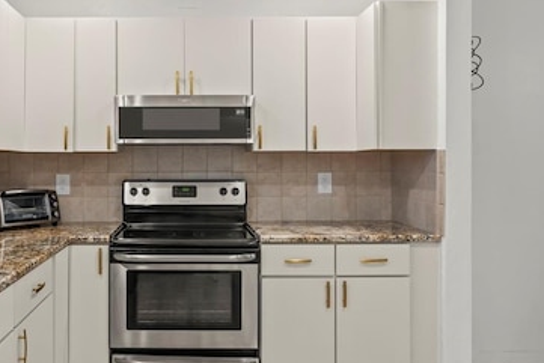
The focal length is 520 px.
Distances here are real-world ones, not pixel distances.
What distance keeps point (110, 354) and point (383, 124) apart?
5.99ft

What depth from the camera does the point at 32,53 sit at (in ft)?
9.14

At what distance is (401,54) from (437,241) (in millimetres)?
965

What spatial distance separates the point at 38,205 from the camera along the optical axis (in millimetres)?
2863

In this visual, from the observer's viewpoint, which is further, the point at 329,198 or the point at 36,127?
the point at 329,198

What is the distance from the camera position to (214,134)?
2.87 m

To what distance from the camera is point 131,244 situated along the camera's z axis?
257 cm

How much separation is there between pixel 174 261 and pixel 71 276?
20.9 inches

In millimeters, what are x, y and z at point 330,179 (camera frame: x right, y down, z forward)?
(353, -11, 3333)

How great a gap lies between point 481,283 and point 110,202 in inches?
94.3

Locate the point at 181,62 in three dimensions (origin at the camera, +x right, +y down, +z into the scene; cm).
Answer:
(-52, -67, 290)

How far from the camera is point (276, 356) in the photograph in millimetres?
2683

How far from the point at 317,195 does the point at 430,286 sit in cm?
87

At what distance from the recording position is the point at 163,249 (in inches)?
101

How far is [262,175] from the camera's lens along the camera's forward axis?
10.7 ft

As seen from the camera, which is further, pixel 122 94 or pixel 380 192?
pixel 380 192

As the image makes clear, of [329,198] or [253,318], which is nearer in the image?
[253,318]

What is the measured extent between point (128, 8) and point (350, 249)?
76.0 inches

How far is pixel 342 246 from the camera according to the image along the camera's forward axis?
2724mm

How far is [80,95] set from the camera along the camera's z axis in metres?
2.85

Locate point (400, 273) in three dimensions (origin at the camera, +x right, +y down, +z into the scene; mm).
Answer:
(632, 463, 2751)
